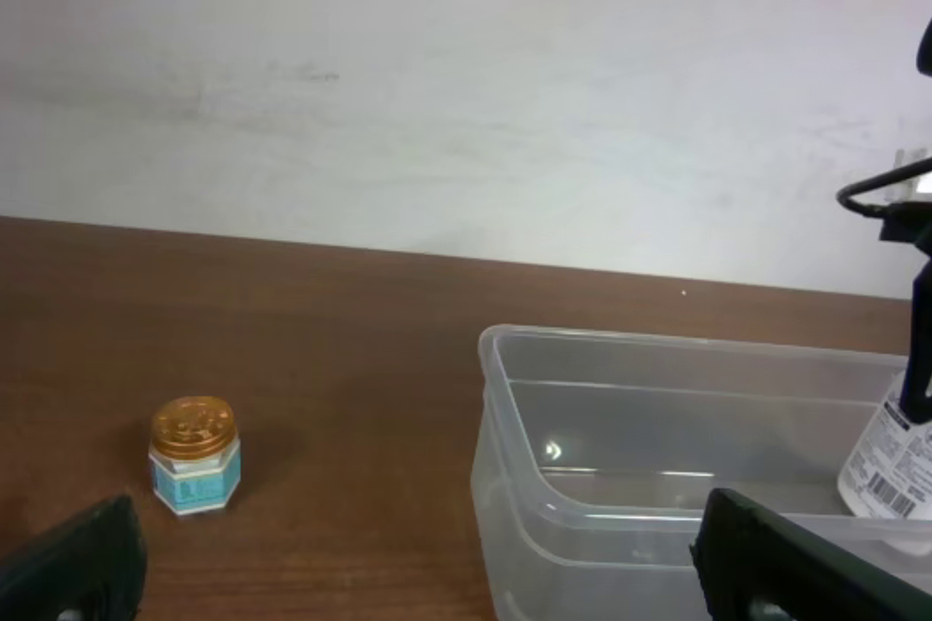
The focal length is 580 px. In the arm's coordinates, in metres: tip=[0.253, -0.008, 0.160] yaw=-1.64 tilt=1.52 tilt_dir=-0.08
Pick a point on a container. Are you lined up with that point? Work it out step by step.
Container: pixel (634, 421)
Where the gripper would land if it went straight down: below the picture
Error right in the picture ≈ 0.147 m
Error up in the picture ≈ 0.209 m
Picture right, in the arm's axes = (cos(yaw), sin(yaw)) = (cos(-1.64), sin(-1.64)) = (-0.069, -0.998)
Picture up, in the arm's axes = (-sin(yaw), cos(yaw)) = (0.998, -0.069)
Move = error right × picture right + error up × picture up = 0.147 × (-0.069, -0.998) + 0.209 × (0.998, -0.069) = (0.198, -0.161) m
Goal = tip + move = (0.253, -0.008) + (0.198, -0.161) = (0.451, -0.169) m
Length of the move = √(0.198² + (-0.161)²) = 0.255 m
Lined up (within 0.02 m)? 0.255 ≥ 0.02, so no
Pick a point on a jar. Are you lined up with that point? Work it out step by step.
Jar: pixel (195, 439)
Where the gripper would land if it went straight down: below the picture
Error right in the picture ≈ -0.094 m
Error up in the picture ≈ 0.146 m
Picture right, in the arm's axes = (cos(yaw), sin(yaw)) = (cos(-1.64), sin(-1.64)) = (-0.069, -0.998)
Picture up, in the arm's axes = (-sin(yaw), cos(yaw)) = (0.998, -0.069)
Move = error right × picture right + error up × picture up = -0.094 × (-0.069, -0.998) + 0.146 × (0.998, -0.069) = (0.152, 0.084) m
Goal = tip + move = (0.253, -0.008) + (0.152, 0.084) = (0.405, 0.076) m
Length of the move = √(0.152² + 0.084²) = 0.174 m
Lined up (within 0.02 m)? 0.174 ≥ 0.02, so no
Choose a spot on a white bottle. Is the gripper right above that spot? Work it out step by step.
White bottle: pixel (913, 476)
Where the gripper would land if it went straight down: below the picture
Error right in the picture ≈ 0.304 m
Error up in the picture ≈ 0.177 m
Picture right, in the arm's axes = (cos(yaw), sin(yaw)) = (cos(-1.64), sin(-1.64)) = (-0.069, -0.998)
Picture up, in the arm's axes = (-sin(yaw), cos(yaw)) = (0.998, -0.069)
Move = error right × picture right + error up × picture up = 0.304 × (-0.069, -0.998) + 0.177 × (0.998, -0.069) = (0.156, -0.316) m
Goal = tip + move = (0.253, -0.008) + (0.156, -0.316) = (0.409, -0.324) m
Length of the move = √(0.156² + (-0.316)²) = 0.352 m
Lined up (within 0.02 m)? 0.352 ≥ 0.02, so no
